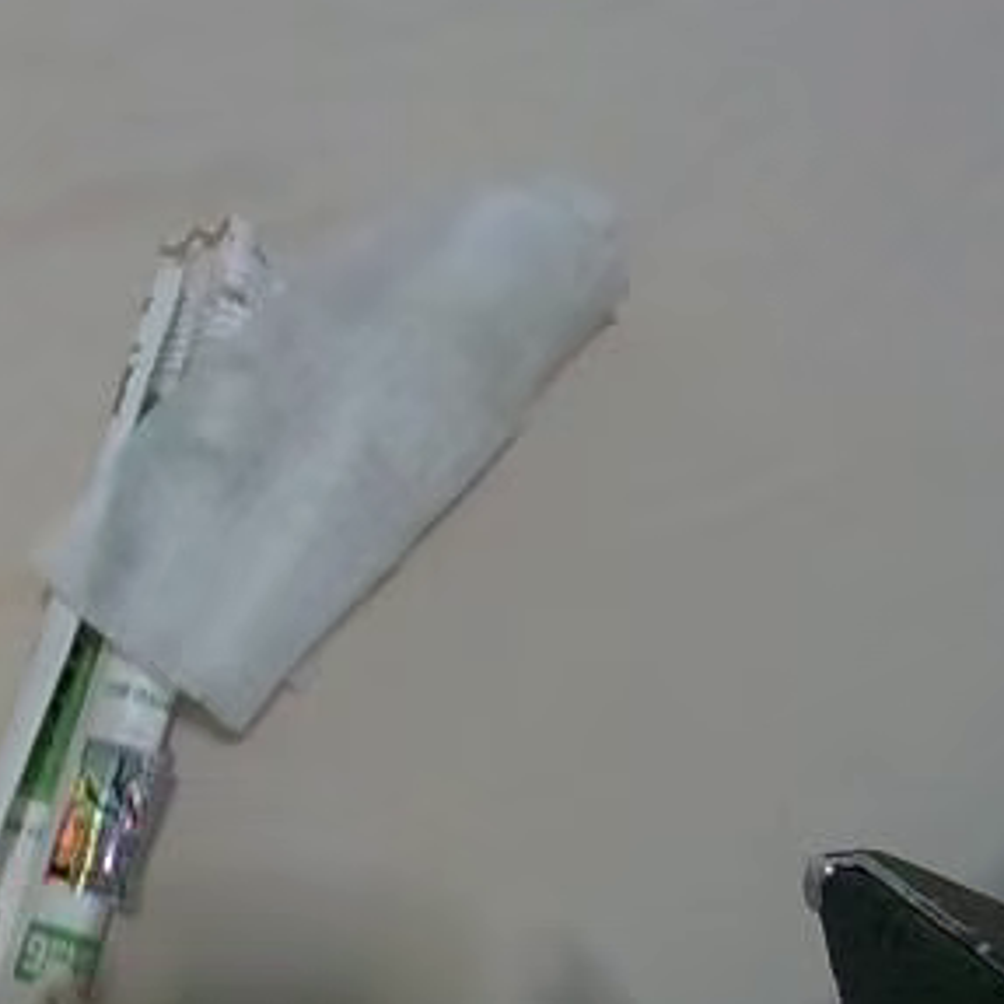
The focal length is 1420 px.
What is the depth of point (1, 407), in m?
0.257
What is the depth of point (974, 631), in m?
0.222
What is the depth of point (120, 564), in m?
0.241
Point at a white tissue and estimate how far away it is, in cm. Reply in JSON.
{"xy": [320, 435], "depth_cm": 24.6}
